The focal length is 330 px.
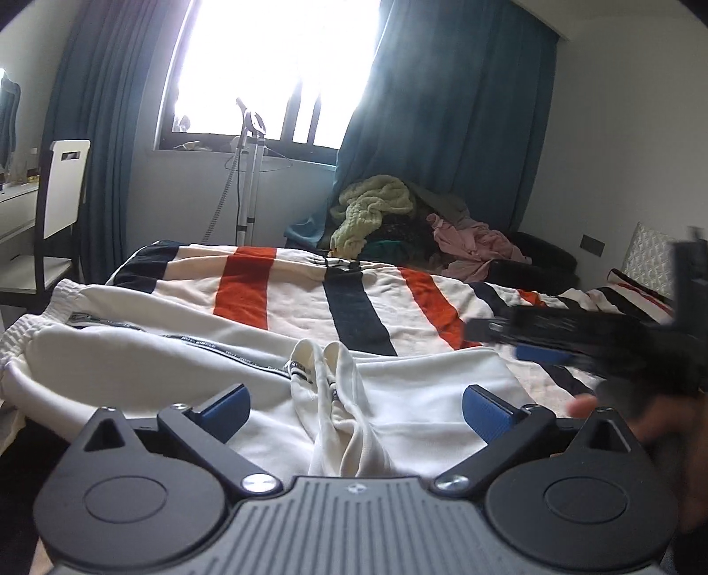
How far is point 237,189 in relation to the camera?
1.617 m

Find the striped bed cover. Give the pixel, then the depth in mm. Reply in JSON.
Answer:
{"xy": [354, 301], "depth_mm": 676}

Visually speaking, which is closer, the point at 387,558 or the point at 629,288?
the point at 387,558

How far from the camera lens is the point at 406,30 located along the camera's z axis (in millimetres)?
1414

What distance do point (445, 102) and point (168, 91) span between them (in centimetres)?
166.0

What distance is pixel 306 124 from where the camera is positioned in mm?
1754

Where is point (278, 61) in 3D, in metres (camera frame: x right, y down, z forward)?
(-0.480, -1.493, 1.524)

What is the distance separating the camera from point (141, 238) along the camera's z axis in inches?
64.19

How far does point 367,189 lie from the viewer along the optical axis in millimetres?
1657

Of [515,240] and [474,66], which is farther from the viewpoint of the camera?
[515,240]

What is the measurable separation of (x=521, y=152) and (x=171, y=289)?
2.339 metres

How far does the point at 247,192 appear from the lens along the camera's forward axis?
160.4cm

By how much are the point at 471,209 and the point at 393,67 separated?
1061 millimetres

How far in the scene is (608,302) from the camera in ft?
3.546

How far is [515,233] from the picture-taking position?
2.165m

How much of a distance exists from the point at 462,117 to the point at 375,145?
0.627m

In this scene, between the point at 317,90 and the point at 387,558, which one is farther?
the point at 317,90

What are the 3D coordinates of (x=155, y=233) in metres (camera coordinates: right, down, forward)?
(-1.195, -0.453, 1.647)

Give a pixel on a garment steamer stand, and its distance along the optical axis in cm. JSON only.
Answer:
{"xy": [248, 177], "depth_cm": 158.1}
